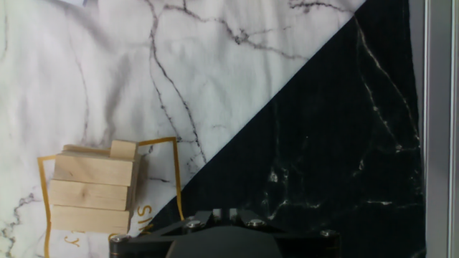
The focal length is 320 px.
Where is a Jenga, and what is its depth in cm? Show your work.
Position in the image: (93, 183)
Edge pixels: (89, 231), (96, 149)
Size in the image = √((96 - 89)² + (231 - 149)²) = 82 px
Actual size ≈ 8.5 cm
Distance from the camera = focal length × actual size / size in the image = 320 × 8.5 / 82 = 33.2 cm
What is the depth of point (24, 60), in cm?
39.7
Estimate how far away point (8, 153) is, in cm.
40.0
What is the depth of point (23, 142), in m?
0.40
